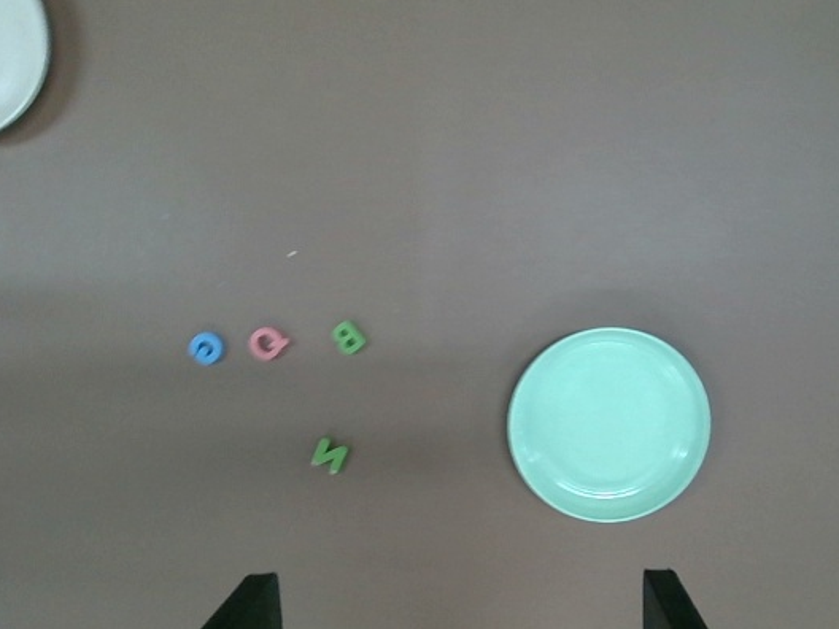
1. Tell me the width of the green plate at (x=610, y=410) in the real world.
7.8 in
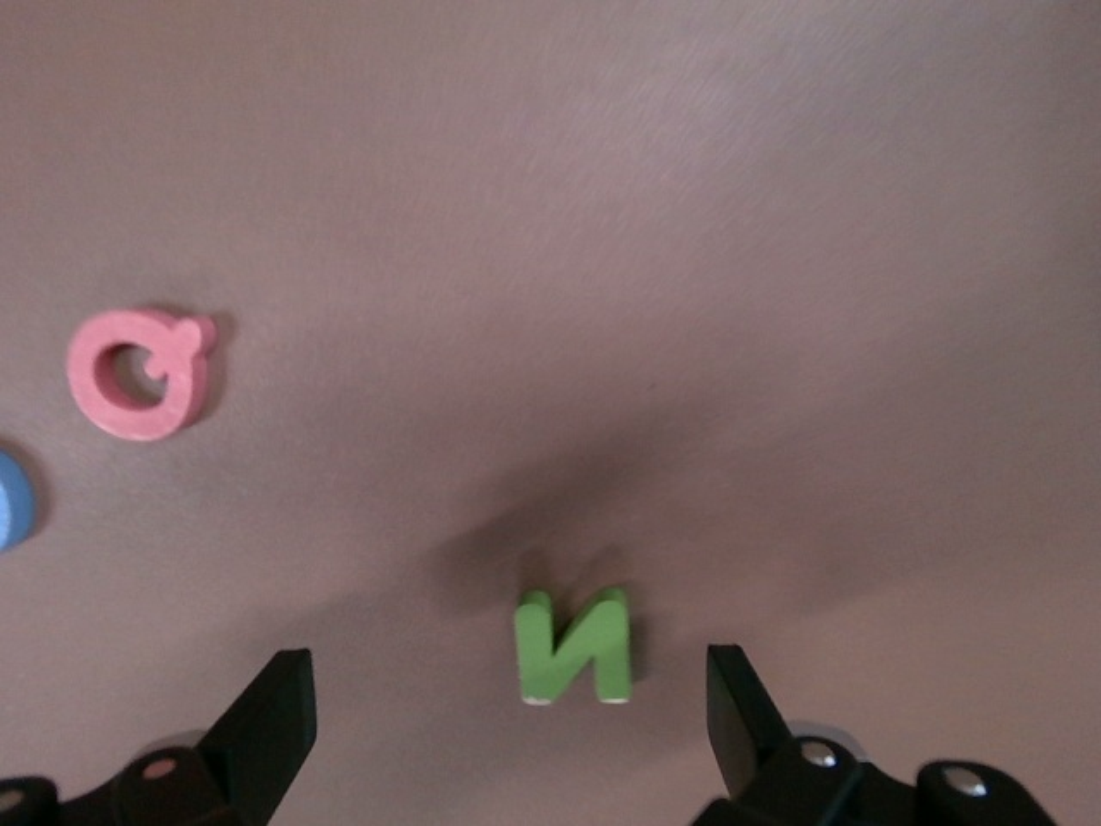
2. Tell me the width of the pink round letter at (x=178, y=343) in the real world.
1.3 in
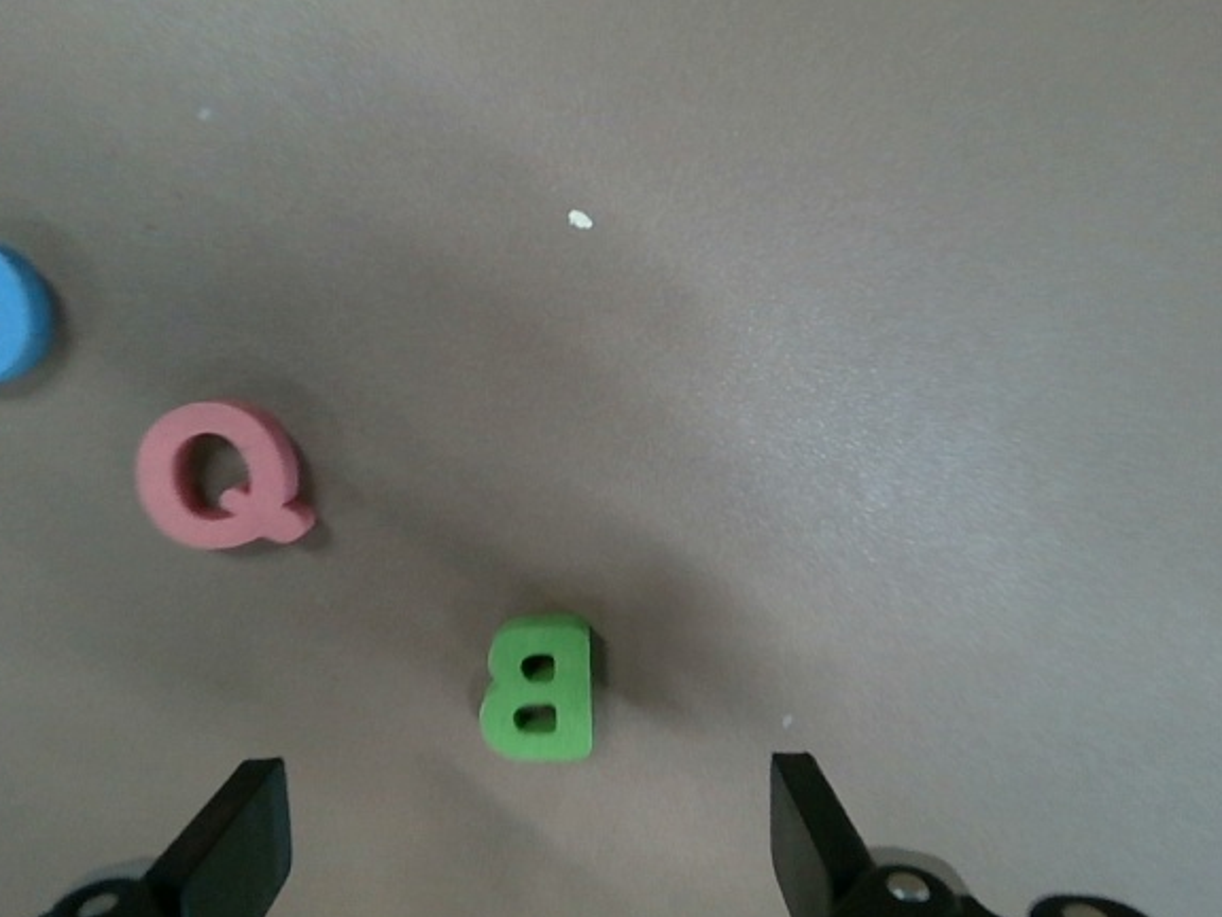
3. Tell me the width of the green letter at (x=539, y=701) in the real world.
0.9 in
